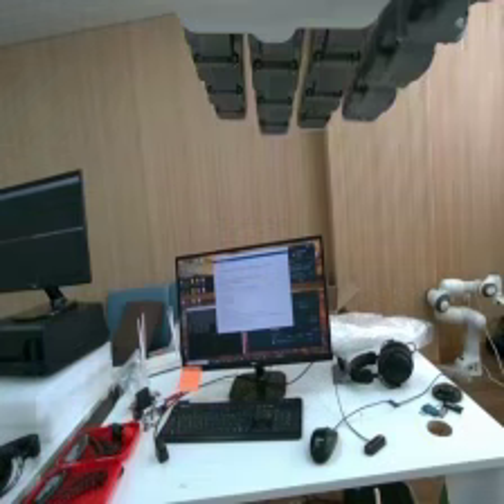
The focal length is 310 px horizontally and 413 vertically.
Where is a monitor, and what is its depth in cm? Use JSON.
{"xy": [257, 307], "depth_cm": 108.1}
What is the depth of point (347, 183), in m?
2.57
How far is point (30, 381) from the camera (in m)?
1.06
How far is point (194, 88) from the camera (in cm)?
279.7
